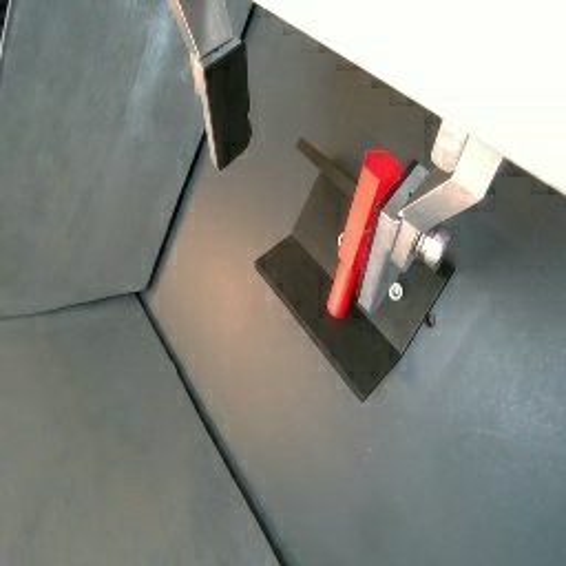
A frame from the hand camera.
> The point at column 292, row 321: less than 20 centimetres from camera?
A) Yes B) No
B
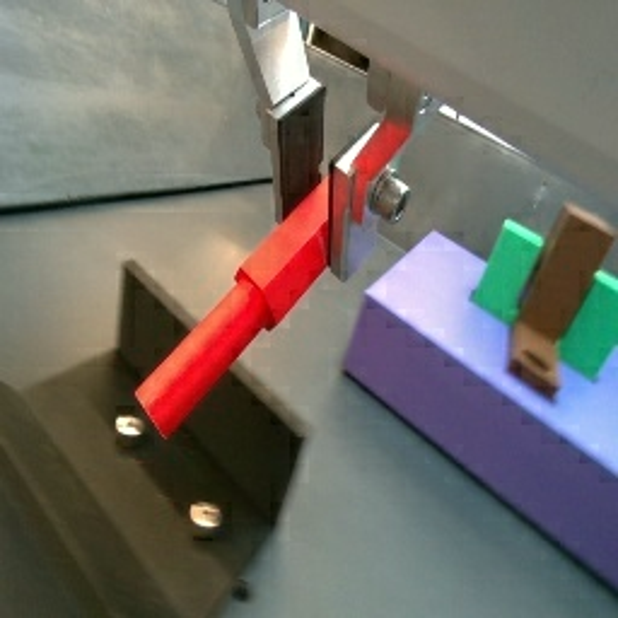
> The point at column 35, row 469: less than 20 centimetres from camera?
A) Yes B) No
A
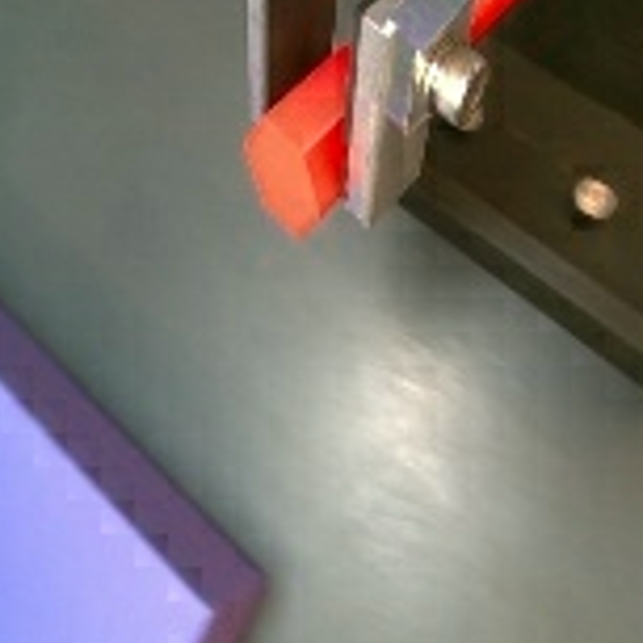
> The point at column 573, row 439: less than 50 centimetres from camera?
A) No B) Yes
B
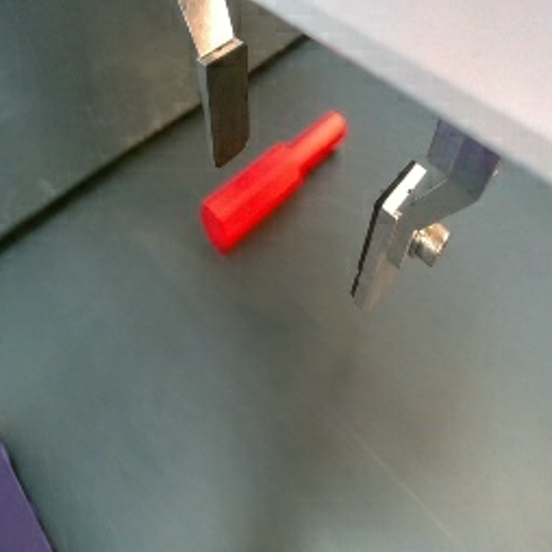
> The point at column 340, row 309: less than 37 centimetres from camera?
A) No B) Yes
B
